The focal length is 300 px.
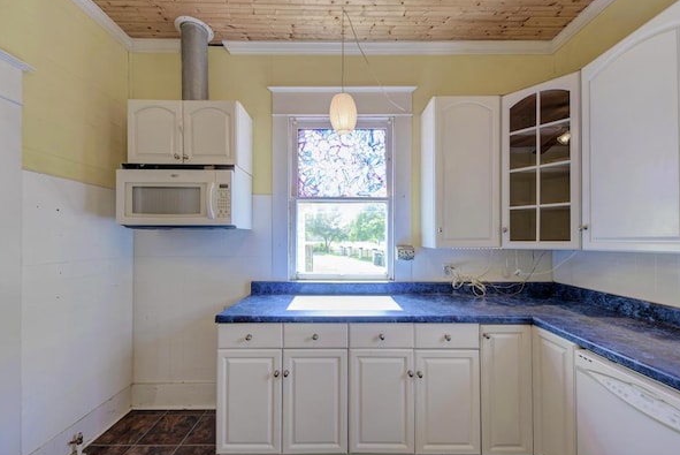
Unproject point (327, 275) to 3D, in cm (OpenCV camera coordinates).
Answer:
(-10, 38, 233)

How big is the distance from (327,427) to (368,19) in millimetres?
2540

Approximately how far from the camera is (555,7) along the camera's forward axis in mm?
1974

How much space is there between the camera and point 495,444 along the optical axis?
5.29 ft

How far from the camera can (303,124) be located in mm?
2355

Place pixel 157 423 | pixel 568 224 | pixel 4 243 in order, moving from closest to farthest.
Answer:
1. pixel 4 243
2. pixel 568 224
3. pixel 157 423

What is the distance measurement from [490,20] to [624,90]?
106cm

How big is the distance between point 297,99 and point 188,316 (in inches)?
72.0

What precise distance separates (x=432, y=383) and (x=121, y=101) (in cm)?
279

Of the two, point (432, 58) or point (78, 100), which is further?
point (432, 58)

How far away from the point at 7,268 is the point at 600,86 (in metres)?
3.04

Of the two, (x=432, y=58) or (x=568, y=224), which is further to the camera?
(x=432, y=58)

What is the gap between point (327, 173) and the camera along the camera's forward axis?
7.76 feet

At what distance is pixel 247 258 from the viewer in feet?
7.53

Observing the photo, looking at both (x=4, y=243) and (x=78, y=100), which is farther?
(x=78, y=100)

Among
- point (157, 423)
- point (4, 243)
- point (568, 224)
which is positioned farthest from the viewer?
point (157, 423)

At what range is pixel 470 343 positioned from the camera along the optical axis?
1638mm

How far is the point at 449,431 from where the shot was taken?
5.31ft

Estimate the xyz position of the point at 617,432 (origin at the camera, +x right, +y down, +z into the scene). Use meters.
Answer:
(1.07, 0.79, 1.15)

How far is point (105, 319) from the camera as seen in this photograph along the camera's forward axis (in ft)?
6.59

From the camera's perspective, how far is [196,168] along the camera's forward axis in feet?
6.44

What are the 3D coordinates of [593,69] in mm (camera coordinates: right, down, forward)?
(1326, -825, 1602)

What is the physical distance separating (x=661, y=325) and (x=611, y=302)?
290 millimetres
